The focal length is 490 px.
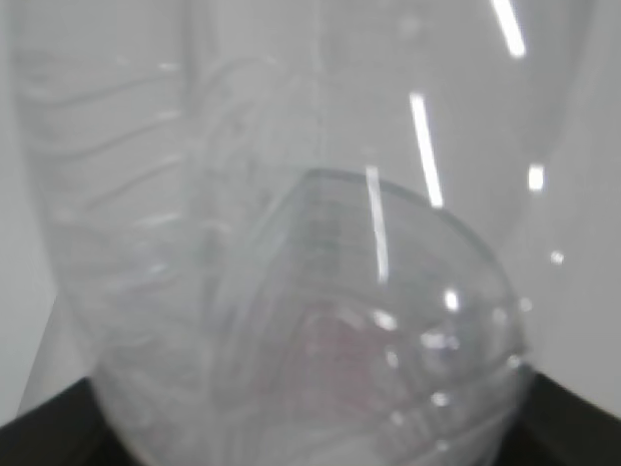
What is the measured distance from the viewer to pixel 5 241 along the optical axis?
13.32 inches

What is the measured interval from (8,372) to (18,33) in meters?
0.232

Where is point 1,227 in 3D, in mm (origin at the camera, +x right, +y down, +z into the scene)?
(-208, -4, 334)

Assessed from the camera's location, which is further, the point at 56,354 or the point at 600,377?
the point at 56,354

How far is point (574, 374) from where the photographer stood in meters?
0.310

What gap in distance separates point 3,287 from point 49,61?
15.6 cm

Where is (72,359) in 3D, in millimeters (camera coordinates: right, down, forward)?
(-194, 103, 409)

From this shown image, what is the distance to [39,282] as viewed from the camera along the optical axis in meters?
0.381

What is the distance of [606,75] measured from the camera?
1.021 feet

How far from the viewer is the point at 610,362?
302mm

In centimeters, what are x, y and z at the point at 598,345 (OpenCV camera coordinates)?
(17.6, 6.8, 30.5)

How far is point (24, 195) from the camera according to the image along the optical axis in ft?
1.161

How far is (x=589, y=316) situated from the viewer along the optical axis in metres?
0.307

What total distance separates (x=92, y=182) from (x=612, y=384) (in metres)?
0.351

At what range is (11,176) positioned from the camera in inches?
13.35

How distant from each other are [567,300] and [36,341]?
38.1 centimetres

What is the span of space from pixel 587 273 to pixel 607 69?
130 millimetres

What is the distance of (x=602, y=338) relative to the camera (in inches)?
11.97

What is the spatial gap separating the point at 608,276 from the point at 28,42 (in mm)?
396
